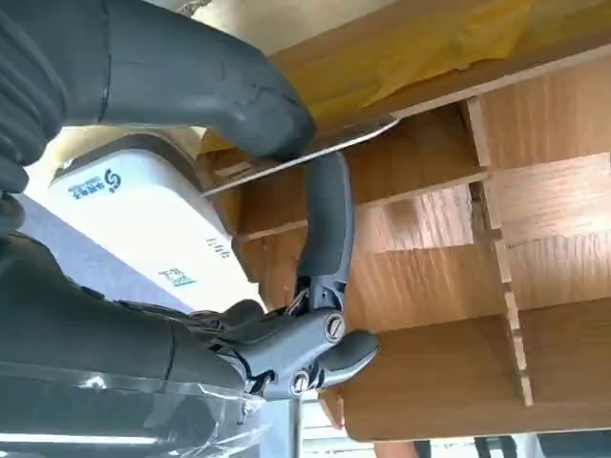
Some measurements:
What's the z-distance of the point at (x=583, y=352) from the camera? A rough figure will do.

20 cm

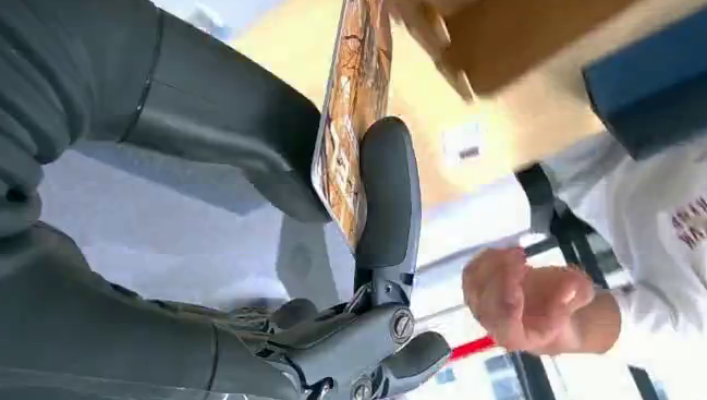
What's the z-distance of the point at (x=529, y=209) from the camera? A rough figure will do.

112 cm

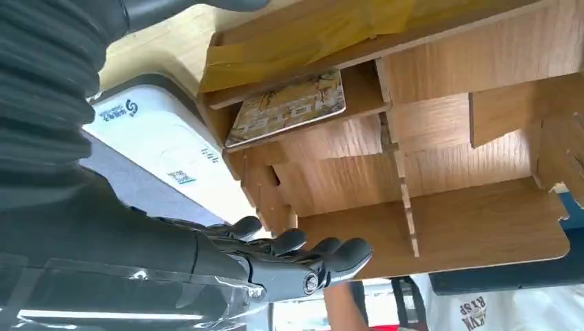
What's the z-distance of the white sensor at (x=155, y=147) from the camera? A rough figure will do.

26 cm

